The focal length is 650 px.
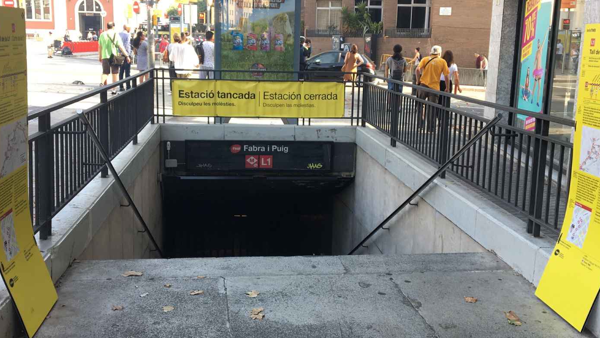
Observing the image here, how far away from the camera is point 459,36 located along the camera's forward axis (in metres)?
39.5

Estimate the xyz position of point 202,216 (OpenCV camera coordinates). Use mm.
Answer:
(-2508, 1231, 16703)

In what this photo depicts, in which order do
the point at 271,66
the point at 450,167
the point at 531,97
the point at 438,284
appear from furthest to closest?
the point at 271,66
the point at 531,97
the point at 450,167
the point at 438,284

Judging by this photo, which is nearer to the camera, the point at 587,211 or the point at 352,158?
the point at 587,211

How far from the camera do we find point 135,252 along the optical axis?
8.79 meters

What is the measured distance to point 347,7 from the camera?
144 feet

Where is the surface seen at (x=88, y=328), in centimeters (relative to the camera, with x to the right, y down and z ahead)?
(-137, 103, 417)

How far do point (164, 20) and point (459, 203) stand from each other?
67.3 metres

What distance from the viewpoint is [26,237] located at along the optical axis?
4.18 metres

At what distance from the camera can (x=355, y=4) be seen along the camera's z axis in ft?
147

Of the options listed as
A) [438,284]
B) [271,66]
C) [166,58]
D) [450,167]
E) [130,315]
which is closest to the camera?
[130,315]

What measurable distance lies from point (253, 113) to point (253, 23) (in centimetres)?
281

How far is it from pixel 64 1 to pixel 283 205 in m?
55.5

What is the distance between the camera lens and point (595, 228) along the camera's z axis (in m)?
4.32

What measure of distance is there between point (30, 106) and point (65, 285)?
39.8 feet

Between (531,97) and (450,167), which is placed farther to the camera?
(531,97)

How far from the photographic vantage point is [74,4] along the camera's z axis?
2536 inches

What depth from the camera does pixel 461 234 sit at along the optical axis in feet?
21.9

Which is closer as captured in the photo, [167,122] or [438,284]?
[438,284]

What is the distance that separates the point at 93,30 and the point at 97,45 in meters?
12.6

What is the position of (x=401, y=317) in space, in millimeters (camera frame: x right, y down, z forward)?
(705, 1034, 4519)

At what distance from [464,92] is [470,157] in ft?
69.2

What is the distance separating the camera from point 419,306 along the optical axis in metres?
4.76
